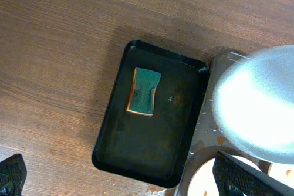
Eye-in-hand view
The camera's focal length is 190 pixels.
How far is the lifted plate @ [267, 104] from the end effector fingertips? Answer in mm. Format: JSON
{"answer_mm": 302}
